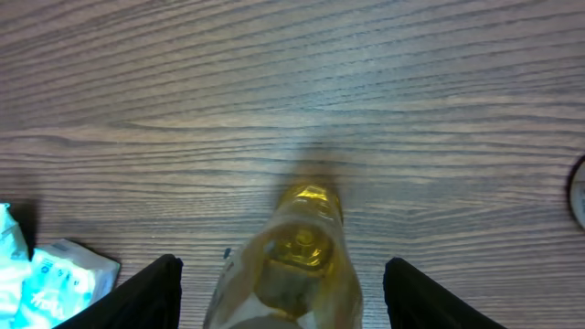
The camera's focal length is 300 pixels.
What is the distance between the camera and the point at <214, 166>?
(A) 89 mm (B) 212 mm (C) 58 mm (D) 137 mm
(B) 212 mm
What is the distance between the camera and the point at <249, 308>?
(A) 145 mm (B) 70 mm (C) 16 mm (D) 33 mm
(B) 70 mm
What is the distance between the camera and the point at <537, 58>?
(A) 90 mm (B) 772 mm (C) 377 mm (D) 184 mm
(D) 184 mm
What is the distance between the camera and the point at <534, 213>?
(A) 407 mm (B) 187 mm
(B) 187 mm
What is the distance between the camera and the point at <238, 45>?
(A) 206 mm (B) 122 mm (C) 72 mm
(A) 206 mm
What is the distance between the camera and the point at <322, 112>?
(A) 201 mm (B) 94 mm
(A) 201 mm
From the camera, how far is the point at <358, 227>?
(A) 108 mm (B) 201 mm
(B) 201 mm
